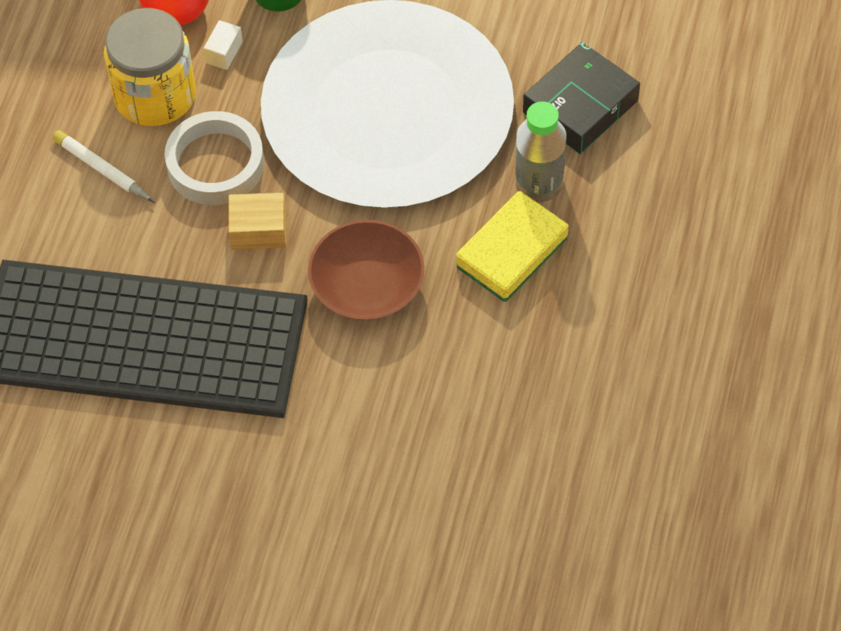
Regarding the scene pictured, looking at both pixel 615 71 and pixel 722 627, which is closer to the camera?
pixel 722 627

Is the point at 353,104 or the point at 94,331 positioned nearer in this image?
the point at 94,331

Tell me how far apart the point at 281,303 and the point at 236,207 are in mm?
112

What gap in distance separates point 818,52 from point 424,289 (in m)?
0.492

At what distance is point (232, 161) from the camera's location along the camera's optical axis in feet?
7.682

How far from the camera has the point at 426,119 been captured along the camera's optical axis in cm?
235.9

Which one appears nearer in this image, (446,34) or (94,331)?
(94,331)

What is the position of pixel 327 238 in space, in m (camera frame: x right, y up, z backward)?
(-0.090, 0.075, -2.263)

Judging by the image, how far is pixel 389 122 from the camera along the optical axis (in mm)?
2358

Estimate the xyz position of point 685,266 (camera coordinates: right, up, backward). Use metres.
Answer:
(0.258, 0.047, -2.271)

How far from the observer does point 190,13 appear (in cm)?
239.1

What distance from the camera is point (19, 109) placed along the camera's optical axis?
237.8 centimetres

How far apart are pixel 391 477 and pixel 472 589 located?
5.32 inches

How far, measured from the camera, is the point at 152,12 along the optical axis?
2317mm

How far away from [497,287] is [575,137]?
18.8 centimetres

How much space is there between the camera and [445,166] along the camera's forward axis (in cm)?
232.2

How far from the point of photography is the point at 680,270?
2269 millimetres
